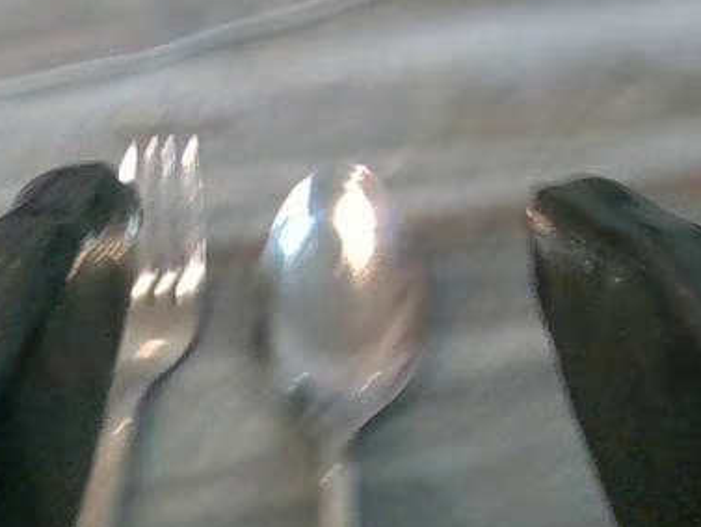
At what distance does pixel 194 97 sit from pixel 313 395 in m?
0.16

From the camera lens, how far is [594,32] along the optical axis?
0.991 ft

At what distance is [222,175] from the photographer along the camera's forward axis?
0.24 metres

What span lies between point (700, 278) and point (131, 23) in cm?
32.5

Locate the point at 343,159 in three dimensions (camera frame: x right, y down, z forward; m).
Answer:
(-0.003, -0.034, 0.243)

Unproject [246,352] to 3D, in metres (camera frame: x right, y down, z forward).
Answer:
(-0.025, 0.021, 0.181)

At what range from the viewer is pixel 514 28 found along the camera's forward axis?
0.31 metres

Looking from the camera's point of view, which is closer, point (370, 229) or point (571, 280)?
point (571, 280)

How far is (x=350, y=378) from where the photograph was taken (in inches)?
6.64

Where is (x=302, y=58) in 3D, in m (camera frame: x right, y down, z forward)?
(-0.020, -0.084, 0.302)

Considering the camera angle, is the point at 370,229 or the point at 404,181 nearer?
the point at 370,229

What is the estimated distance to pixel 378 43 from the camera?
1.010 ft

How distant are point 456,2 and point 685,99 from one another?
4.54 inches

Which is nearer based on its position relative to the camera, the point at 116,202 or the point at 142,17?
the point at 116,202

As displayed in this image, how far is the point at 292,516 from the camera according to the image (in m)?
0.15

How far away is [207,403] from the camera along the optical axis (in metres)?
0.17

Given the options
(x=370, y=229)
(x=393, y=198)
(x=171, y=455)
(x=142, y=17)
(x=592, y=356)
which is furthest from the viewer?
(x=142, y=17)

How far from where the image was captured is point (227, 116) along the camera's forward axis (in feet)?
0.88

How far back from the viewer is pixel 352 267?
0.603 ft

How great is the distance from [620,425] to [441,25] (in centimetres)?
26.4

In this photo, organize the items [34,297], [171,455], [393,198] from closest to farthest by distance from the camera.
[34,297], [171,455], [393,198]

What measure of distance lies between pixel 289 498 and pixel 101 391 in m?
0.08

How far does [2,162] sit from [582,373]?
8.94 inches
